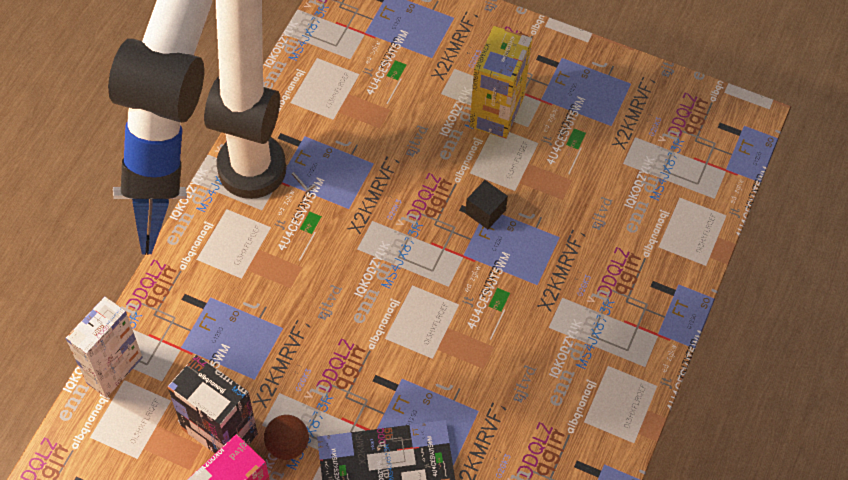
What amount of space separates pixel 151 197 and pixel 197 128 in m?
1.50

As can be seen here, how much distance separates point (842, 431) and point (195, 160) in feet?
5.08

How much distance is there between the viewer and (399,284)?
7.711ft

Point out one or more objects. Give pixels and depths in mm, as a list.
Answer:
- box [105, 347]: 2145 mm

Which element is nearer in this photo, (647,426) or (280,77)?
(647,426)

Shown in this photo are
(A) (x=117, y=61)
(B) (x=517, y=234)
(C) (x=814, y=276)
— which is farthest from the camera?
(C) (x=814, y=276)

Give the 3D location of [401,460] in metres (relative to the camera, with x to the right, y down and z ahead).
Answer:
(-0.034, 0.328, 2.196)

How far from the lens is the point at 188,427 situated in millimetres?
2188

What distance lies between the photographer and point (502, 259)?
7.793 ft

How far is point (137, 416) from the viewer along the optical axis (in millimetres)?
2234

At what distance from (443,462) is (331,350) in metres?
0.25

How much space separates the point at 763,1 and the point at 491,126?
56.28 inches

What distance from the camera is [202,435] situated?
217.0cm

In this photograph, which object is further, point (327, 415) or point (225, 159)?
point (225, 159)

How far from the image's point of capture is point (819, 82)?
11.555ft

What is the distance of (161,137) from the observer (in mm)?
1877

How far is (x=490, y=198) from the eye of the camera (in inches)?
93.49

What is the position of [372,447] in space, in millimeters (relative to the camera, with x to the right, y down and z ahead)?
(-77, 310, 2205)
